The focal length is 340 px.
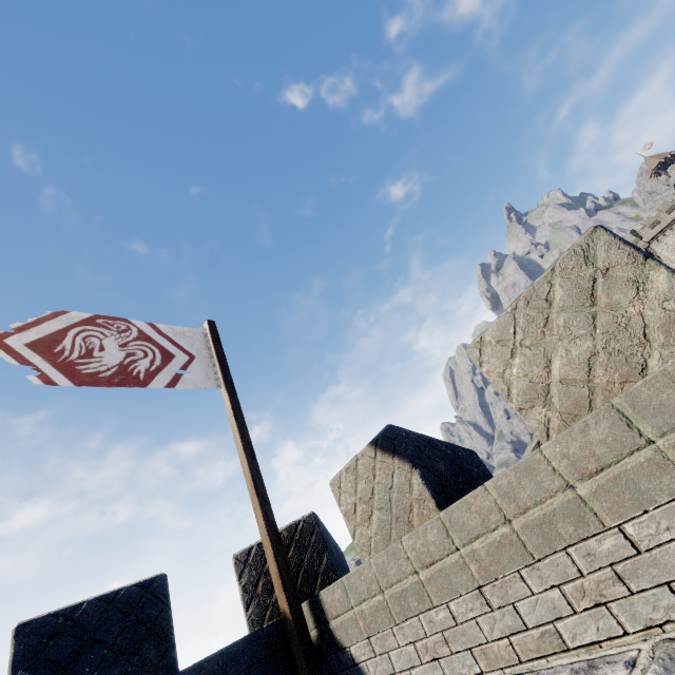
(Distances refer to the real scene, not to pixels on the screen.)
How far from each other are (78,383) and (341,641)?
14.2 ft

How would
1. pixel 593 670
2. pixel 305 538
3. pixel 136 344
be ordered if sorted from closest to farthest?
pixel 593 670, pixel 305 538, pixel 136 344

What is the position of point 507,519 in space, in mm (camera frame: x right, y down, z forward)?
(1221, 1304, 2420)

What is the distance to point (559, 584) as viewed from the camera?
2164 millimetres

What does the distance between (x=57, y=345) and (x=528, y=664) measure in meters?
5.90

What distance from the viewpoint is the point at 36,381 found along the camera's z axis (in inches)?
160

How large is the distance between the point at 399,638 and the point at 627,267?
354 centimetres

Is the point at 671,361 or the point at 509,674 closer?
the point at 671,361

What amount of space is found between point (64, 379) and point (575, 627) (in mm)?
5528

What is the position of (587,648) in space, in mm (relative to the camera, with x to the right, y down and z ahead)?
(1509, 1871, 2033)

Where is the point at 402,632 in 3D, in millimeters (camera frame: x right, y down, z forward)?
(579, 2631, 3012)

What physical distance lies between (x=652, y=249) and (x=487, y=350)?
6918cm

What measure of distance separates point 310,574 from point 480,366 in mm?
3836

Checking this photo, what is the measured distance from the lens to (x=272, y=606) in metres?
4.54

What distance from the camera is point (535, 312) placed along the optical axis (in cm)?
264

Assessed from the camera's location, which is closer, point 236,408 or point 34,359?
point 34,359

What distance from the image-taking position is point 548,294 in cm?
258

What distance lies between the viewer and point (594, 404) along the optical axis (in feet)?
7.60

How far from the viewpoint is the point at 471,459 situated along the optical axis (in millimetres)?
3971

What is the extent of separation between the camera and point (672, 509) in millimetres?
1812

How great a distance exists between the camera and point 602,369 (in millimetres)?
2295

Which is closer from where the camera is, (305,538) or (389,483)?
(389,483)

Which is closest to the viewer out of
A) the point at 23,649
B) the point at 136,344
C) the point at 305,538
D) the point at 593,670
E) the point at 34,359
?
the point at 593,670
